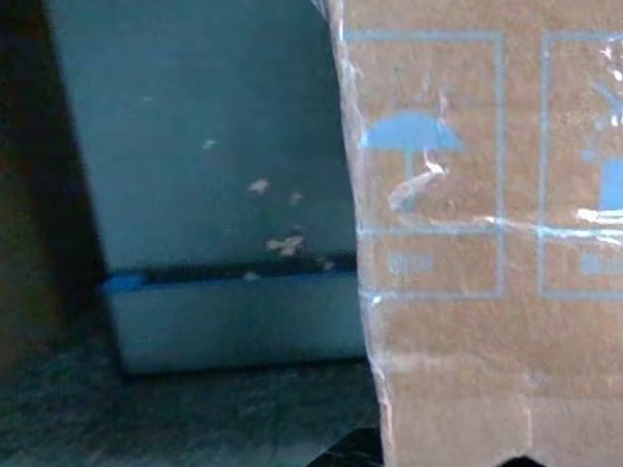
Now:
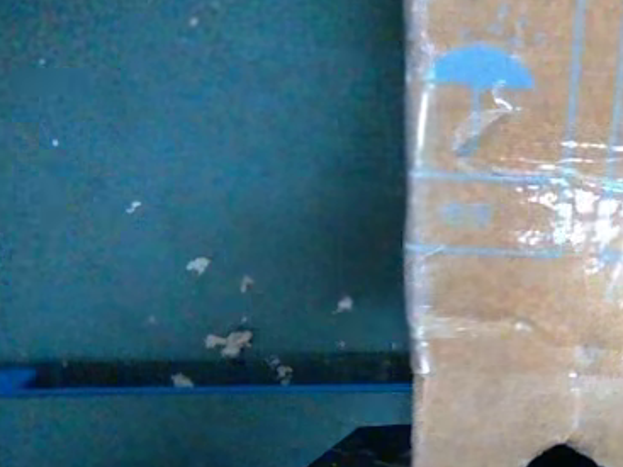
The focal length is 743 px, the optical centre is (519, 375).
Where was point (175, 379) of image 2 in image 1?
[247, 275]
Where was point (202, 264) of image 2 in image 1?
[262, 185]
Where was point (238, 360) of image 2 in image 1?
[293, 259]
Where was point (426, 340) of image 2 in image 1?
moved
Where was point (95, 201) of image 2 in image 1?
[179, 140]
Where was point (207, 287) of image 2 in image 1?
[267, 203]
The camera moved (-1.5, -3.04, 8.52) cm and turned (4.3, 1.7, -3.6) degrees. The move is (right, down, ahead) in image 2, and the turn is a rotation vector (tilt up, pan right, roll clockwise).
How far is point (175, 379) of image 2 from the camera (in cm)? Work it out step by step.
Same point in image 1: (247, 275)
Lens distortion: small
Without the rotation = (247, 275) rotated by (-4.3, -1.7, 3.6) degrees = (229, 313)
Shift in y = 313 - 379 = -66 px
Pixels from centre = 313 - 375 = -62 px
Depth = (focal length * move down - pixels from centre * move ahead) / shift = (743 * (-3.04) - (-62) * 8.52) / (-66) = (-2258.72 - (-528.24)) / (-66) = -1730.48 / (-66) = 26.2 cm
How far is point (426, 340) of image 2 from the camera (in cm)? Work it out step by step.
Same point in image 1: it moved, so can't triangulate
Estimated depth: about 9.8 cm
